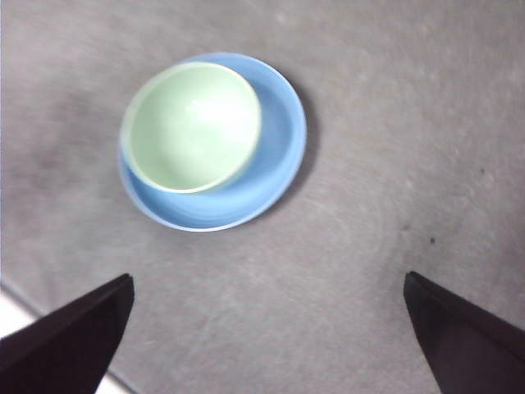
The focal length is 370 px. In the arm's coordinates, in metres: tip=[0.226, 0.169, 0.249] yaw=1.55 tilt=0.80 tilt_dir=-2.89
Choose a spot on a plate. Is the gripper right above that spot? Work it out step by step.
Plate: at (275, 156)
Where the gripper would land: (334, 325)
Error right in the picture: about -0.047 m
Error up in the picture: about 0.161 m
Picture right, in the arm's axes = (cos(yaw), sin(yaw)) = (cos(1.55), sin(1.55)) = (0.021, 1.000)
Picture up, in the arm's axes = (-sin(yaw), cos(yaw)) = (-1.000, 0.021)
Move = error right * picture right + error up * picture up = -0.047 * (0.021, 1.000) + 0.161 * (-1.000, 0.021) = (-0.162, -0.044) m
Target = tip + move = (0.226, 0.169) + (-0.162, -0.044) = (0.064, 0.125) m
Distance to move = sqrt((-0.162)^2 + (-0.044)^2) = 0.168 m
Lined up (within 0.02 m)? 0.168 >= 0.02, so no
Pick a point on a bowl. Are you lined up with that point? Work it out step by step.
Bowl: at (194, 128)
Where the gripper would land: (334, 325)
Error right in the picture: about -0.136 m
Error up in the picture: about 0.201 m
Picture right, in the arm's axes = (cos(yaw), sin(yaw)) = (cos(1.55), sin(1.55)) = (0.021, 1.000)
Picture up, in the arm's axes = (-sin(yaw), cos(yaw)) = (-1.000, 0.021)
Move = error right * picture right + error up * picture up = -0.136 * (0.021, 1.000) + 0.201 * (-1.000, 0.021) = (-0.204, -0.132) m
Target = tip + move = (0.226, 0.169) + (-0.204, -0.132) = (0.022, 0.037) m
Distance to move = sqrt((-0.204)^2 + (-0.132)^2) = 0.243 m
Lined up (within 0.02 m)? 0.243 >= 0.02, so no
